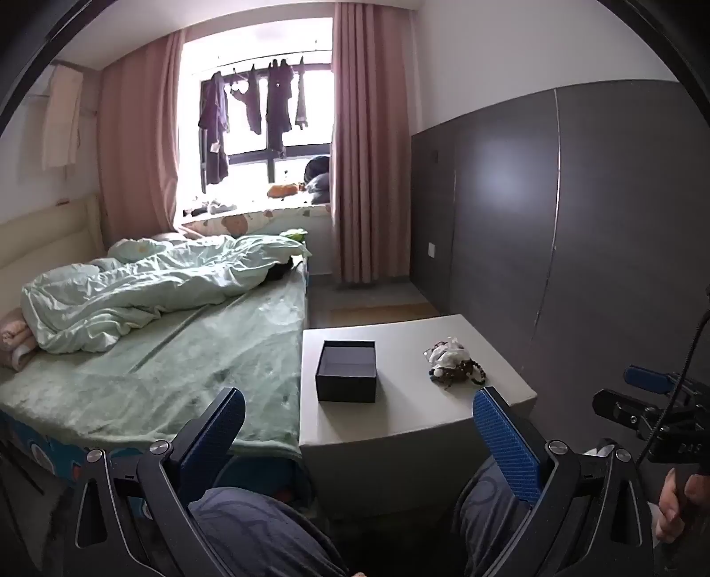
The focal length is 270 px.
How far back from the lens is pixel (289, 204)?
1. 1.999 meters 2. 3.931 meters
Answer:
1.
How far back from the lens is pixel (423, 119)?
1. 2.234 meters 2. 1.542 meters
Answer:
2.
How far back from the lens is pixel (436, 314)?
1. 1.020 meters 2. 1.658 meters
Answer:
2.
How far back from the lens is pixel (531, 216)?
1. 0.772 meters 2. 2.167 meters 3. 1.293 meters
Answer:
1.
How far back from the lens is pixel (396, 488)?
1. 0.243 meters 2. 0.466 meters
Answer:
2.
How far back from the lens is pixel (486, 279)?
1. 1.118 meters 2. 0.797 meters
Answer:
1.
